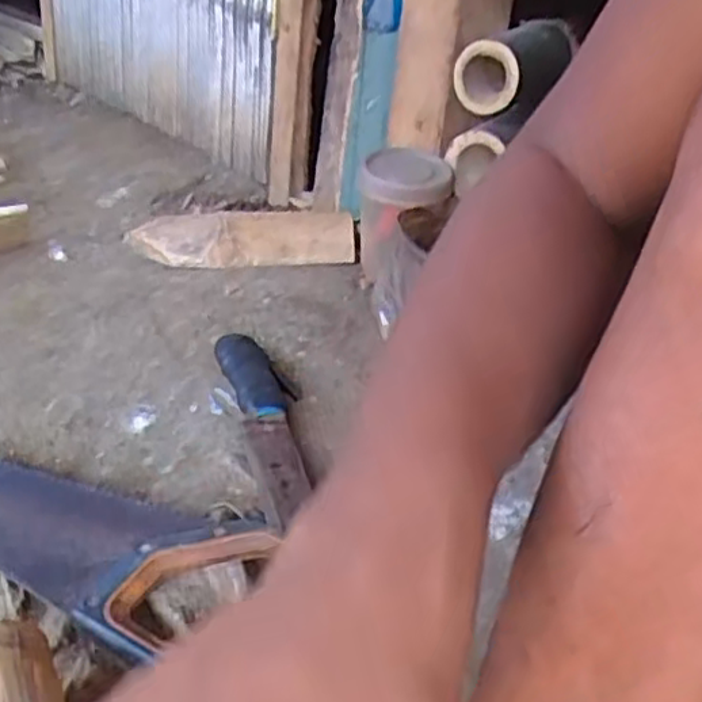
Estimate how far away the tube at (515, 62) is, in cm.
97.3
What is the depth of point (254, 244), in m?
1.034
